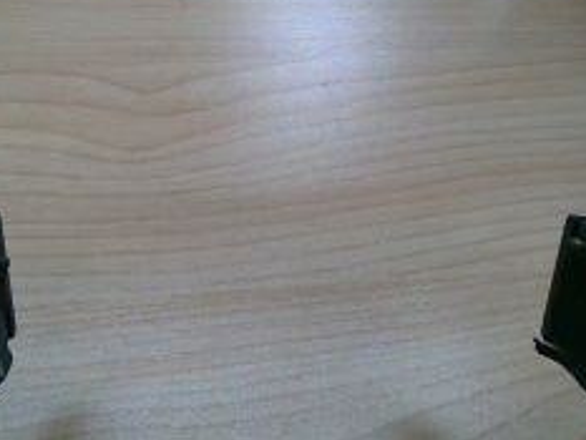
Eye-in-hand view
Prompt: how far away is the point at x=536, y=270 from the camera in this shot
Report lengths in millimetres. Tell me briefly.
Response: Somewhere near 143 mm.

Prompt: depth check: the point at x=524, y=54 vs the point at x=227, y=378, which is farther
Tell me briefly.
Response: The point at x=524, y=54.

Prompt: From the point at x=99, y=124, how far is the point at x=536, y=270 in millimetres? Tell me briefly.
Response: Best guess: 124 mm.

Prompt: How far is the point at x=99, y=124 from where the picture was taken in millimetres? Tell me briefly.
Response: The camera is 154 mm from the point at x=99, y=124.

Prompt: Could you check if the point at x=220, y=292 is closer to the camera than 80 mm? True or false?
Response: false

